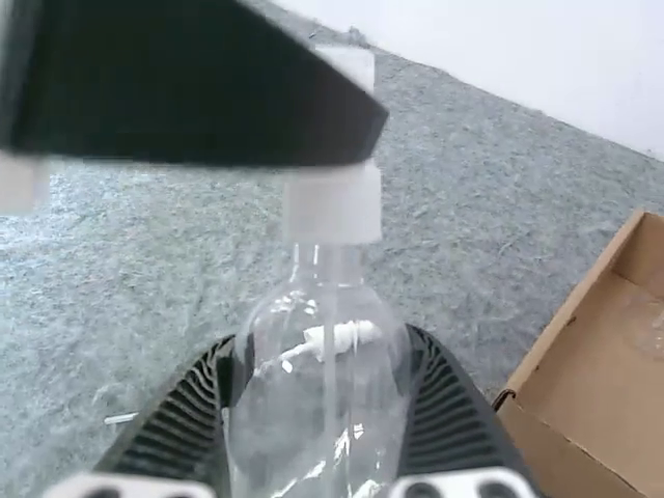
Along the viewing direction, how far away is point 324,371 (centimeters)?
Depth: 11 centimeters.
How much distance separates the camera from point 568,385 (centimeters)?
It's about 26 centimeters away.
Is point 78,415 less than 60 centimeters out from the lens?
yes
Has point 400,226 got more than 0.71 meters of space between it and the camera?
no
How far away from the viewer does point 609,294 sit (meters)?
That's 0.30 meters.
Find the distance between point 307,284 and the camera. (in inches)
I'd estimate 4 inches.
